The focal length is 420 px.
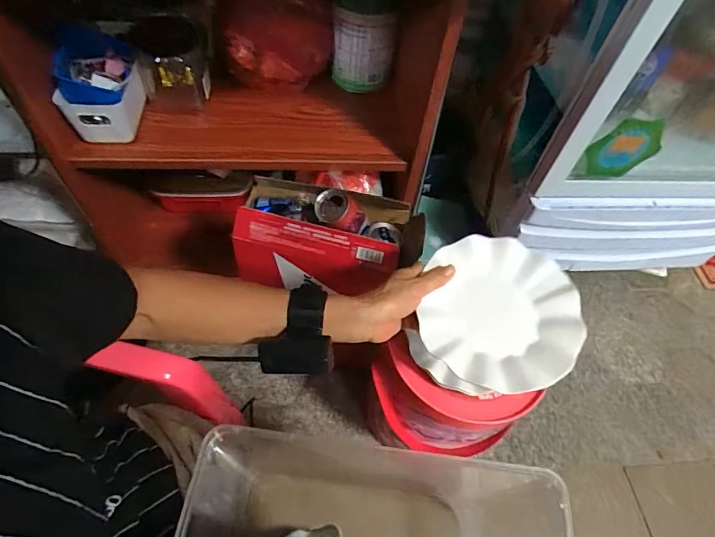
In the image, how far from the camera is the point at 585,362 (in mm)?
1022

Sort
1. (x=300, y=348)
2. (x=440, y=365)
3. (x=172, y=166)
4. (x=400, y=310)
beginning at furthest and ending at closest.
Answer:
(x=172, y=166) > (x=440, y=365) > (x=400, y=310) > (x=300, y=348)

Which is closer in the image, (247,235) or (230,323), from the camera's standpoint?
(230,323)

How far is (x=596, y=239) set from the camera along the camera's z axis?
3.269 feet

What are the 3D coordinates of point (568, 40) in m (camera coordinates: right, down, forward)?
(0.397, -0.429, 0.796)

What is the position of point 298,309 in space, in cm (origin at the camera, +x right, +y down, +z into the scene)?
(-5.9, 4.1, 42.1)

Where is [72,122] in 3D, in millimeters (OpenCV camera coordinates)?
(-425, -217, 632)

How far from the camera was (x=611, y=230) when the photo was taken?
973 mm

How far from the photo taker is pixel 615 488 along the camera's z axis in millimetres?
895

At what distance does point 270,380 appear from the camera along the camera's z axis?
943mm

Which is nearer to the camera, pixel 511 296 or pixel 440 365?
pixel 511 296

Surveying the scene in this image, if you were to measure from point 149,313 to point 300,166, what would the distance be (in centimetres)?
41.4

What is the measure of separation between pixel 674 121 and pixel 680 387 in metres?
0.625

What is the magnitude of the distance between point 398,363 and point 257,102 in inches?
21.64

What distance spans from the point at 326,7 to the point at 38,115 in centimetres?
46.5

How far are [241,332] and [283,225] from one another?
0.815 ft

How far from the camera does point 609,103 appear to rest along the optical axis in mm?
732

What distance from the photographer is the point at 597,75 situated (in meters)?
0.709

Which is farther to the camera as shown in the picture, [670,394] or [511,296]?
[670,394]

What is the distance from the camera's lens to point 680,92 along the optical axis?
924mm

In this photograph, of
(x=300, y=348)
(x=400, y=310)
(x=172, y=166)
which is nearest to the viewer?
(x=300, y=348)

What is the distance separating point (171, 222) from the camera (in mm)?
1047

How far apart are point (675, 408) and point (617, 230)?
17.65 inches
